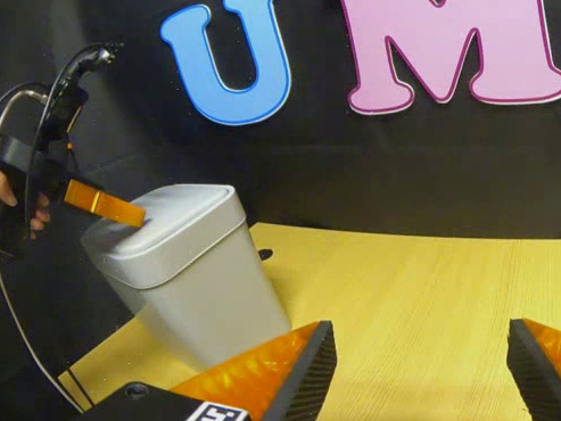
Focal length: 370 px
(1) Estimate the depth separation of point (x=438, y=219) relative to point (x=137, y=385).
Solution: 55.2 cm
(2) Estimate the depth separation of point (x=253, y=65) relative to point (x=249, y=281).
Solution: 14.2 cm
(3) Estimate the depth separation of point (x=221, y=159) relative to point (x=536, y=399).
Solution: 80.6 cm
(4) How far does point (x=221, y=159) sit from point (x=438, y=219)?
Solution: 53.7 cm
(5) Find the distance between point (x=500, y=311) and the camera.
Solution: 46.0 cm
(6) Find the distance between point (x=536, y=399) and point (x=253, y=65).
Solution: 71.7 cm
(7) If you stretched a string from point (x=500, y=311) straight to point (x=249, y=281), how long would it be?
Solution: 37.9 cm
